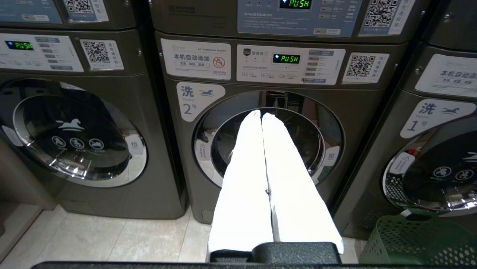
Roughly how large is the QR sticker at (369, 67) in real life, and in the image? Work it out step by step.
True size ≈ 10.3 cm
Edge pixels: (346, 67), (383, 68)
Size in pixels = sqrt((383 - 346)^2 + (68 - 67)^2) = 37 px
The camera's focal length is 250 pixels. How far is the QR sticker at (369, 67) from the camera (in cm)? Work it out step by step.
Distance from the camera = focal length * true size / size in pixels = 250 * 10.3 / 37 = 69.6 cm
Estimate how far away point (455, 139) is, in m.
0.767
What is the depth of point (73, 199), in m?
1.225
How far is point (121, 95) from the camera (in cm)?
78.2
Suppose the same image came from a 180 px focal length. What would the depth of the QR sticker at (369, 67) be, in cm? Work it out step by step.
Distance from the camera = focal length * true size / size in pixels = 180 * 10.3 / 37 = 50.1 cm
